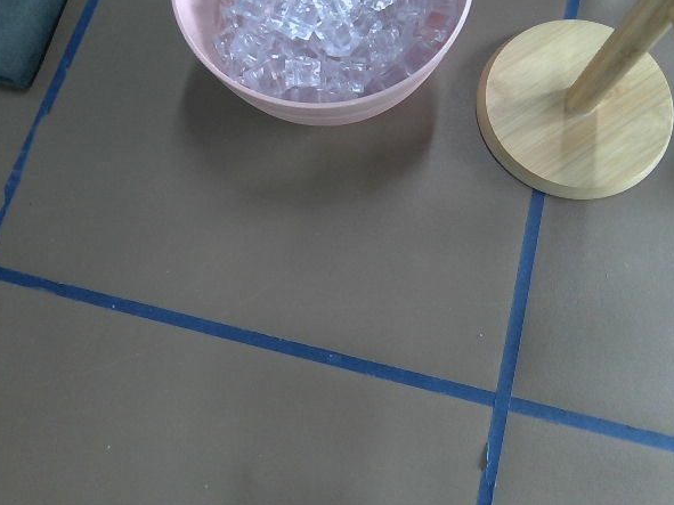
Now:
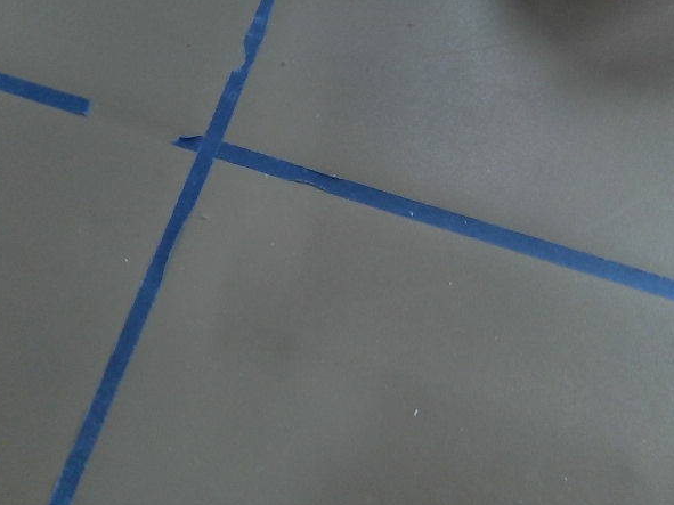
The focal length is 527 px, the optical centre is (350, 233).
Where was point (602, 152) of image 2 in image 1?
[248, 251]
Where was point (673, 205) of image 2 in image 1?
[293, 286]
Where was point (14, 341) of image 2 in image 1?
out of view
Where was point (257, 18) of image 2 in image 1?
[14, 171]
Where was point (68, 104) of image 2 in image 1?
out of view
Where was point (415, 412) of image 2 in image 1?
[107, 447]
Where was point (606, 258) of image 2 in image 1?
[245, 327]
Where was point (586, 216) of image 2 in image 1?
[234, 298]
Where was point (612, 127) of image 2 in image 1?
[256, 233]
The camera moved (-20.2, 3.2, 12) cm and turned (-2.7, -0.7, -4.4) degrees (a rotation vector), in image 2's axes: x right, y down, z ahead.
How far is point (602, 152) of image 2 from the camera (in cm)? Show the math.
In image 1: (248, 251)
Lens distortion: small
With the camera's turn undone = (248, 251) rotated by (2.7, 0.7, 4.4) degrees = (255, 219)
Shift in x = 255 − 602 = -347 px
Pixels from centre = 255 − 350 = -95 px
Depth = (focal length × move right − pixels from centre × move ahead) ÷ shift = (527 × (-20.2) − (-95) × 12) ÷ (-347) = (-10645.4 − (-1140)) ÷ (-347) = -9505.4 ÷ (-347) = 27.4 cm
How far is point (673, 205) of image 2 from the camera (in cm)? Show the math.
In image 1: (293, 286)
Lens distortion: small
With the camera's turn undone = (293, 286) rotated by (2.7, 0.7, 4.4) degrees = (297, 257)
Shift in x = 297 − 673 = -376 px
Pixels from centre = 297 − 350 = -53 px
Depth = (focal length × move right − pixels from centre × move ahead) ÷ shift = (527 × (-20.2) − (-53) × 12) ÷ (-376) = (-10645.4 − (-636)) ÷ (-376) = -10009.4 ÷ (-376) = 26.6 cm
